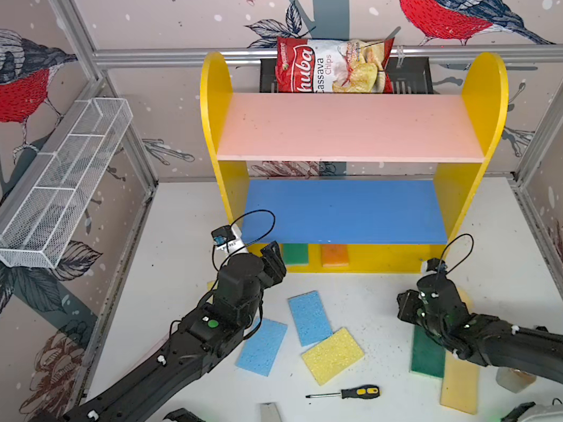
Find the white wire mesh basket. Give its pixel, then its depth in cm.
(42, 227), 72.1 cm
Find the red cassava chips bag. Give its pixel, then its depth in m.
(305, 65), 0.883 m
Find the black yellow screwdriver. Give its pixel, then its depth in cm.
(363, 391), 81.0 cm
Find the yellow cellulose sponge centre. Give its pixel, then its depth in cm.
(333, 353), 87.0 cm
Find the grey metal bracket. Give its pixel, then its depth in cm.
(270, 416), 77.7 cm
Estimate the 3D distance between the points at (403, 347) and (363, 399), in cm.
15.1
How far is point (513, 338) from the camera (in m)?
0.585
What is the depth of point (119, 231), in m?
1.147
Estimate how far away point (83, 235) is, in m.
0.956
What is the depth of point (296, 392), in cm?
83.5
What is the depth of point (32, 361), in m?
0.777
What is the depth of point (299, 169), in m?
1.259
